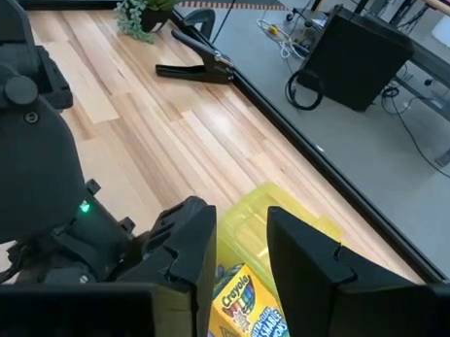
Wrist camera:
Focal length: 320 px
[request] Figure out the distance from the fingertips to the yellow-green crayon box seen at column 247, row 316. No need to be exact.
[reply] Something like 23 centimetres.
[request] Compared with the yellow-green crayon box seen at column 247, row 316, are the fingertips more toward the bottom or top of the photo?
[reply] The fingertips are closer to the top edge than the yellow-green crayon box seen at column 247, row 316.
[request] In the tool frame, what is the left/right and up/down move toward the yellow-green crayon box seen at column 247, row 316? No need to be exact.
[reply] Move the gripper 2 centimetres right and 19 centimetres down.
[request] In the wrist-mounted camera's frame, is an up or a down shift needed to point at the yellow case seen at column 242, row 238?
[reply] In the picture, down.
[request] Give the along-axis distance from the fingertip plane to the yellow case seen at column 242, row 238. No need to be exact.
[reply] Roughly 24 centimetres.
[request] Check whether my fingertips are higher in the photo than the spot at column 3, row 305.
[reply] Yes.
